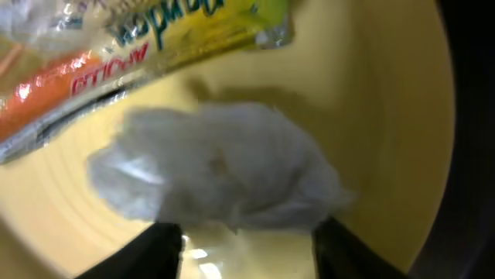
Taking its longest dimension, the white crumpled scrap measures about 9.2 cm.
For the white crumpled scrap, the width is 4.1 cm.
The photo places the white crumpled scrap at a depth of 8.5 cm.
